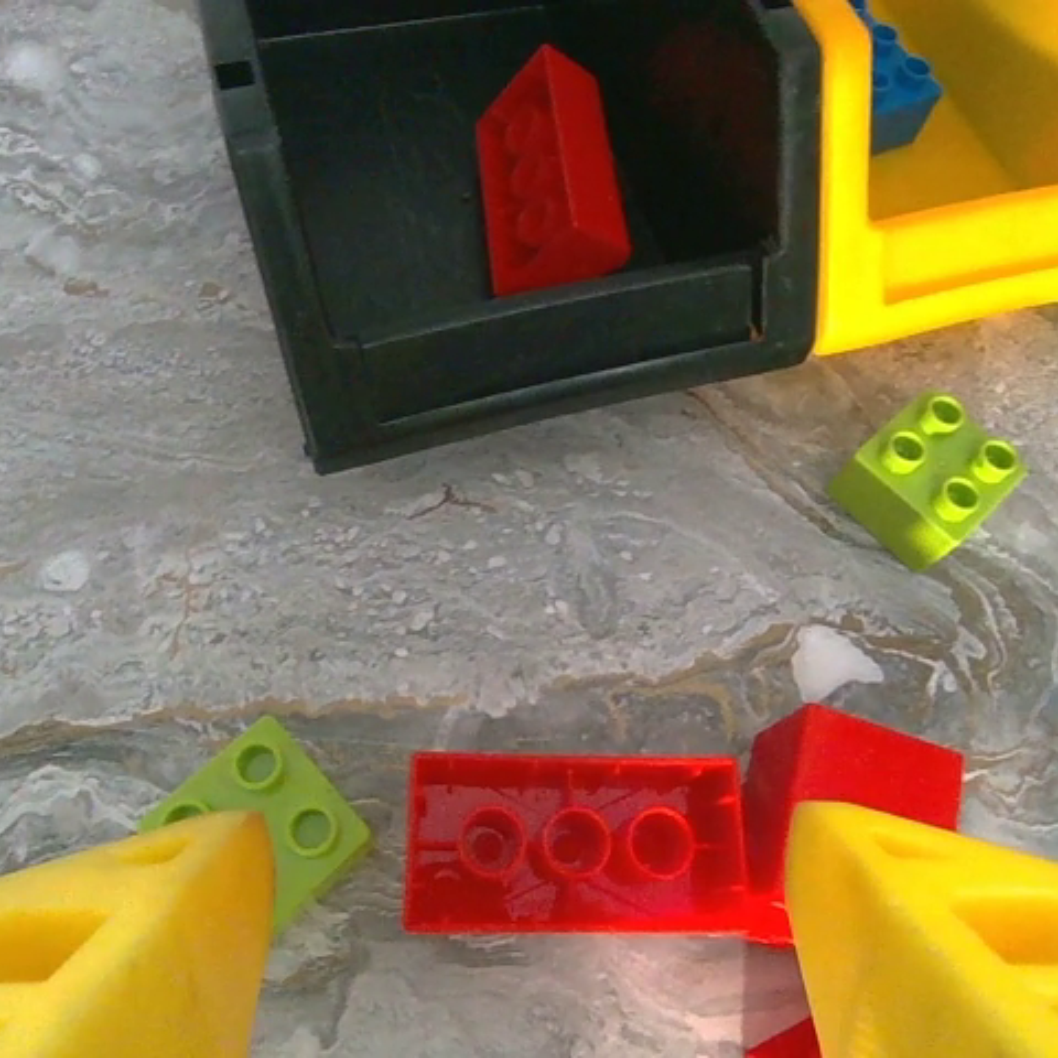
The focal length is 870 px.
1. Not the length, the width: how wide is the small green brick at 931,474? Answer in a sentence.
It measures about 3.6 centimetres.
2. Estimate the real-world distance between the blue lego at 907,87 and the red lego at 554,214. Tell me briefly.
About 12.7 centimetres apart.
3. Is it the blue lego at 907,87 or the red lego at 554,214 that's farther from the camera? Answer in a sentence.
The blue lego is farther.
